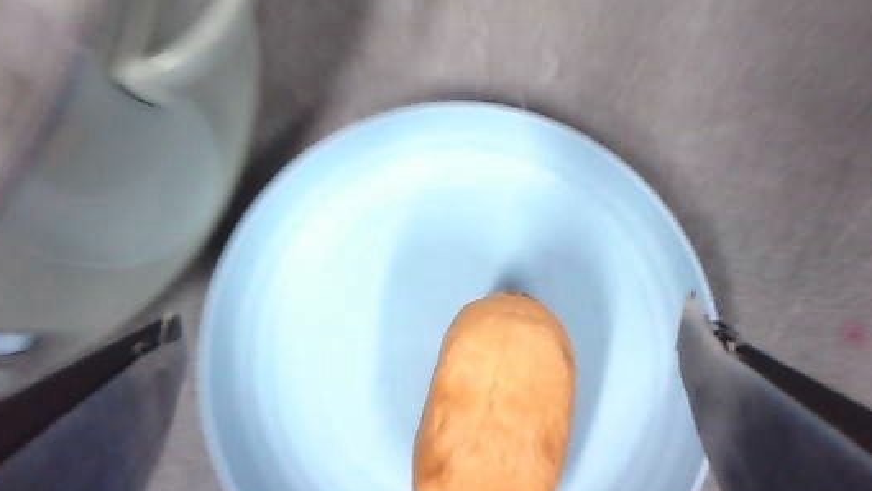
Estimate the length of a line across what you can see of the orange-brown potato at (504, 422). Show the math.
Physical span ≈ 4.9 cm
Opposite edges: (428, 401), (567, 440)
Span in pixels = √((567 - 428)² + (440 - 401)²) = 144 px
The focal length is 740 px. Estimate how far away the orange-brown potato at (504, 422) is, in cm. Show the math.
Distance = focal length · physical span / span in pixels = 740 · 4.9 / 144 = 25.2 cm
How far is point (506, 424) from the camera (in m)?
0.245
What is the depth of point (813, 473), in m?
0.095
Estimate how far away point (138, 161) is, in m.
0.241
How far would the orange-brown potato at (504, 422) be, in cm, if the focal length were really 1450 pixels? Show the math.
Distance = focal length · physical span / span in pixels = 1450 · 4.9 / 144 = 49.3 cm
